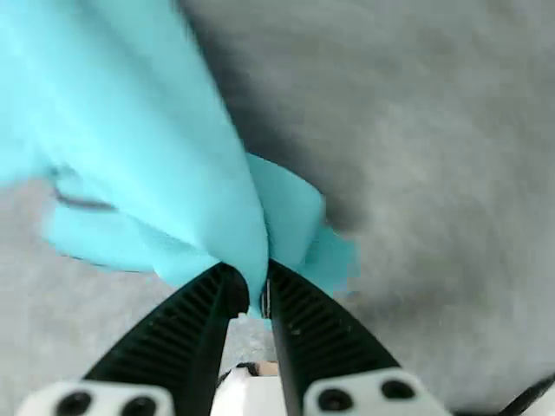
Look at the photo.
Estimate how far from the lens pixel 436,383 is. About 277 millimetres
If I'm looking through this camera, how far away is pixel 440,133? About 213 millimetres
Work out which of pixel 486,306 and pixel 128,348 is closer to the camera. Pixel 128,348
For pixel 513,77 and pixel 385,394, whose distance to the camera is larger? Pixel 513,77
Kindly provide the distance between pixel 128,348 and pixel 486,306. About 243 millimetres
